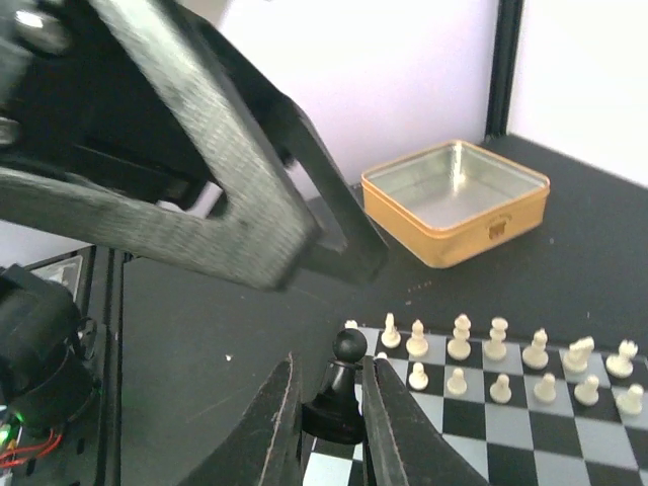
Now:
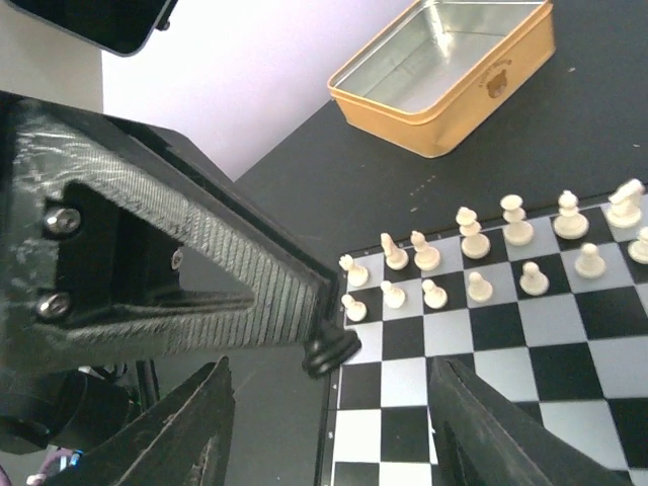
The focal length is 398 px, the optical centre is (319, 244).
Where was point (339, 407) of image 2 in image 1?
[314, 449]
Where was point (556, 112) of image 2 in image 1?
[535, 268]
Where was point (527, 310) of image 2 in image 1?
[490, 412]
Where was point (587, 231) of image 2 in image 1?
[546, 366]
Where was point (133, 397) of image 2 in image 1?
[96, 384]
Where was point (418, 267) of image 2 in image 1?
[407, 351]
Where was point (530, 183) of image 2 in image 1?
[506, 315]
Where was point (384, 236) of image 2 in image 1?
[389, 315]
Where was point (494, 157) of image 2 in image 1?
[482, 284]
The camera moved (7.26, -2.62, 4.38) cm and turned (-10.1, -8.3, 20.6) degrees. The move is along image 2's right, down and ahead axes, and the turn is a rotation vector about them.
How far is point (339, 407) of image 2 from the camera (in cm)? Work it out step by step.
Same point in image 1: (314, 449)
Lens distortion: small
Without the rotation = (314, 449) rotated by (10.1, 8.3, -20.6) degrees = (426, 351)
Disparity in x = 426 − 339 = 87 px
Pixels from centre = 426 − 319 = 107 px
Depth = (focal length × move right − pixels from centre × move ahead) / disparity = (398 × 7.26 − 107 × 4.38) / 87 = (2889.48 − 468.66) / 87 = 2420.82 / 87 = 27.8 cm
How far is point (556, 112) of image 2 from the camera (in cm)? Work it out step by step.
Same point in image 1: (535, 268)
Lens distortion: small
Without the rotation = (535, 268) rotated by (10.1, 8.3, -20.6) degrees = (602, 99)
Disparity in x = 602 − 556 = 46 px
Pixels from centre = 602 − 319 = 283 px
Depth = (focal length × move right − pixels from centre × move ahead) / disparity = (398 × 7.26 − 283 × 4.38) / 46 = (2889.48 − 1239.54) / 46 = 1649.94 / 46 = 35.9 cm
